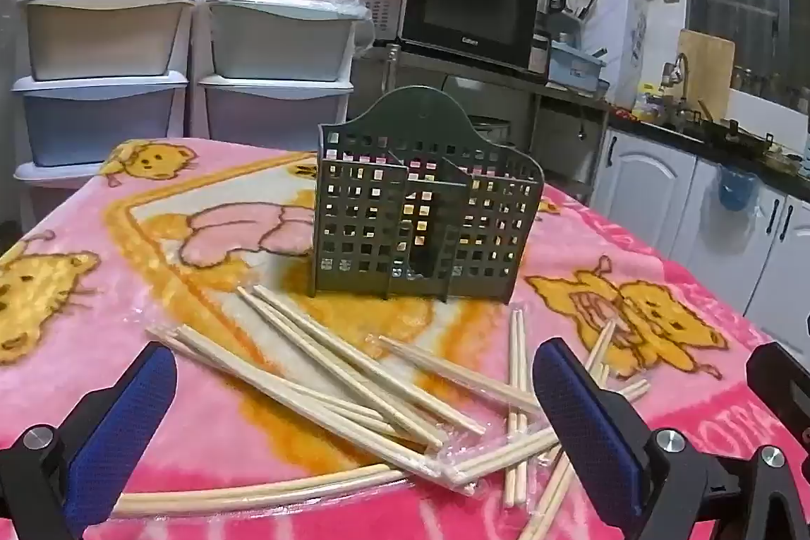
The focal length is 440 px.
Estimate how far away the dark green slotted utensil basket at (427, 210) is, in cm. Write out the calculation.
True span ≈ 17.6 cm
Edges: (423, 296), (436, 88)
Apparent span = √((436 − 423)² + (296 − 88)²) = 208 px
Depth = focal length × true span / apparent span = 440 × 17.6 / 208 = 37.2 cm
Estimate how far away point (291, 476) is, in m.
0.18
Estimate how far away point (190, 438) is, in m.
0.19
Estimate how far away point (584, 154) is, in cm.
165.8
